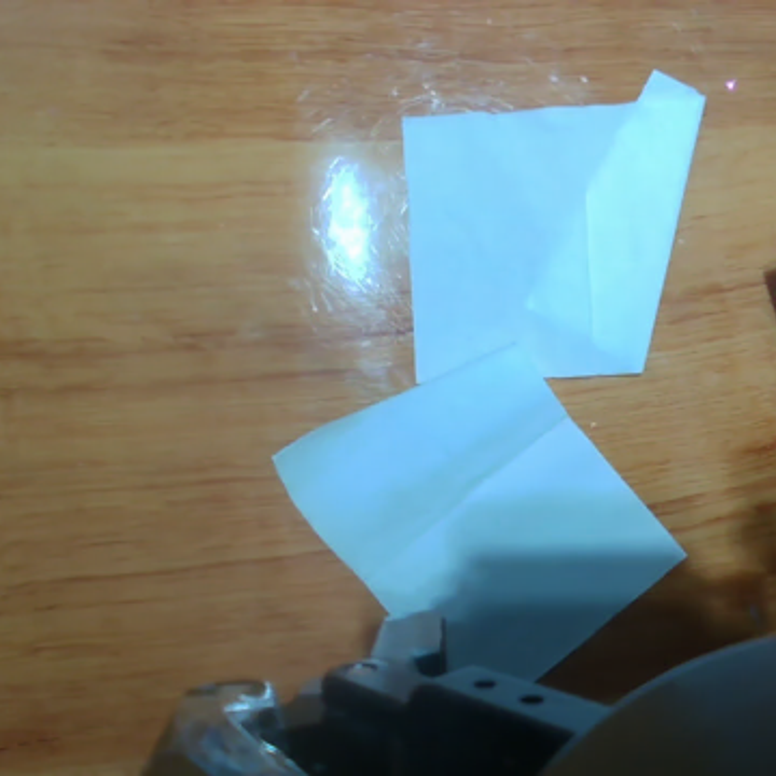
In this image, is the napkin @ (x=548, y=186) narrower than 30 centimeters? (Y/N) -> Y.
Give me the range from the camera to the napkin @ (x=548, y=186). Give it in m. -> 0.423 meters.
